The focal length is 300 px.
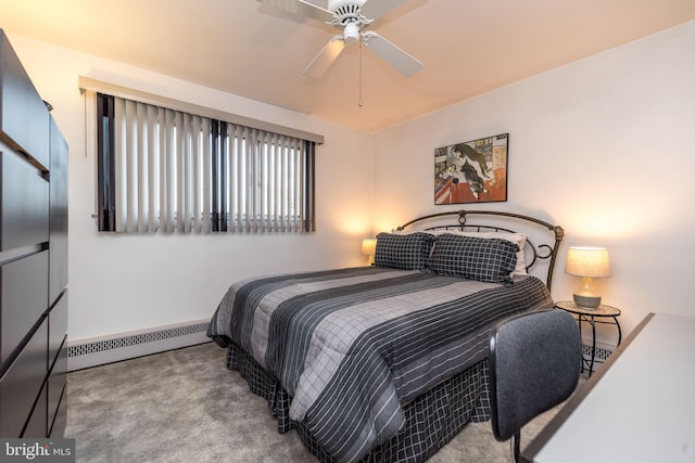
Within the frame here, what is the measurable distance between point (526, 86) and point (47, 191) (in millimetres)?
3503

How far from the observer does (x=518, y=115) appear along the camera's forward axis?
9.41 feet

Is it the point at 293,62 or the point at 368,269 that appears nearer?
the point at 293,62

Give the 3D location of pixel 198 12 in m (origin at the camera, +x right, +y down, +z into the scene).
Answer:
(-0.98, -1.45, 1.96)

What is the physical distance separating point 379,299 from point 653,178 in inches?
87.8

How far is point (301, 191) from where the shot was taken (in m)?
3.63

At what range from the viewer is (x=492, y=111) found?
3.05 m

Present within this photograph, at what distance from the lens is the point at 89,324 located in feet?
8.06

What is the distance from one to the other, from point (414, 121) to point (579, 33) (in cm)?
185

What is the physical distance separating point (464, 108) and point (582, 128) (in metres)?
1.15

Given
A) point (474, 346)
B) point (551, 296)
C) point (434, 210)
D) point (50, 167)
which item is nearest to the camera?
point (50, 167)

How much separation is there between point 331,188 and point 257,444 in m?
2.97

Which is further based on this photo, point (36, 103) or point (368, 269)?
point (368, 269)

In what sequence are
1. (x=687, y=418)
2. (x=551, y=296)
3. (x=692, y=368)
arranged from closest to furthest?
(x=687, y=418)
(x=692, y=368)
(x=551, y=296)

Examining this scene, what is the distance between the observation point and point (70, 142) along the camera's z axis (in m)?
2.39

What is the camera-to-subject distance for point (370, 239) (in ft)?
13.7

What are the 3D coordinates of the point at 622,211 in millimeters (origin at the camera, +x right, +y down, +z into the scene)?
(2129, -151, 2303)

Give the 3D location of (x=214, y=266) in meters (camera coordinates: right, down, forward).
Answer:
(-1.36, 0.36, 3.05)

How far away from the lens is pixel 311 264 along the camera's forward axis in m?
3.77

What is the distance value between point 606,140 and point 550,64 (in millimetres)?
804

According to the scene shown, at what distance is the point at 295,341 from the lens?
152 cm

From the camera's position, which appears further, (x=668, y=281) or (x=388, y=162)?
(x=388, y=162)

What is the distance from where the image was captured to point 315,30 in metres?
2.12
